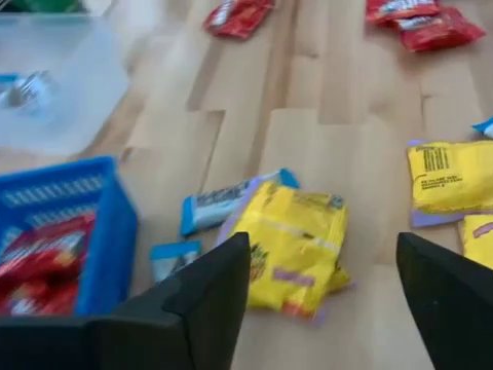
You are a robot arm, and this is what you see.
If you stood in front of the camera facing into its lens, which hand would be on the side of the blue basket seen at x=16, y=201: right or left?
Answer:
Right
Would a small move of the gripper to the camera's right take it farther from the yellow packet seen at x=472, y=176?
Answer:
No
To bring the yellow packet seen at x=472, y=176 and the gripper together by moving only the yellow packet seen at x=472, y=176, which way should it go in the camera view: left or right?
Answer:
Left
